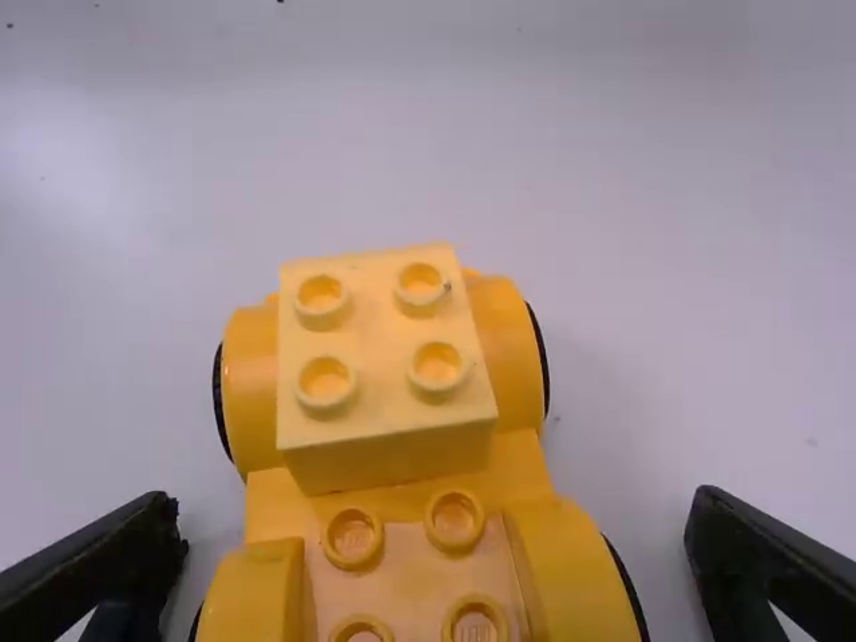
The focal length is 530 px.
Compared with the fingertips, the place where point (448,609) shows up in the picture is lower.
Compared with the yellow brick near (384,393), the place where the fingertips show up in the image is lower.
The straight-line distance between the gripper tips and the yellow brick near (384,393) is 3.0 cm.
